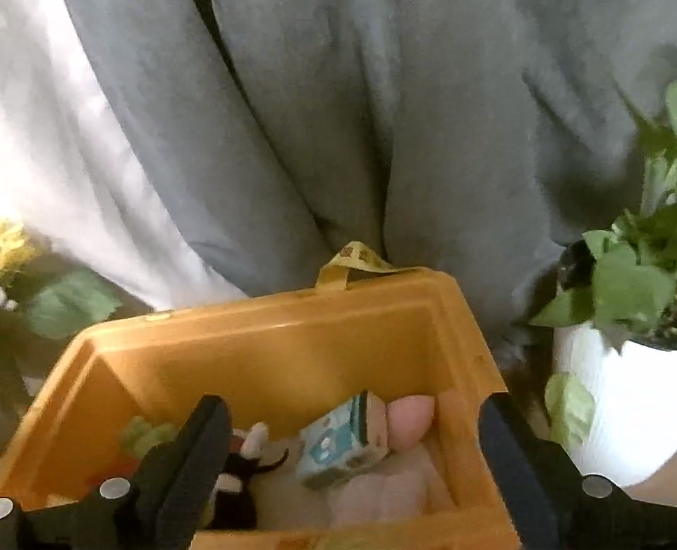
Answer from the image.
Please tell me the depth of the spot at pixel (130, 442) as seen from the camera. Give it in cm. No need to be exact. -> 29 centimeters.
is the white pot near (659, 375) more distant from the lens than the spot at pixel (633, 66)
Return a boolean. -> False
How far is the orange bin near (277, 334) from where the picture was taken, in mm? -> 299 millimeters.
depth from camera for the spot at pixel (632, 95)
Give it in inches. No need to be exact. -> 9 inches.
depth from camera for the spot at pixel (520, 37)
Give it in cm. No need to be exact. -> 29 centimeters.
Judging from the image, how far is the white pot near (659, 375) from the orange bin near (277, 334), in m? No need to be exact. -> 0.24 meters.
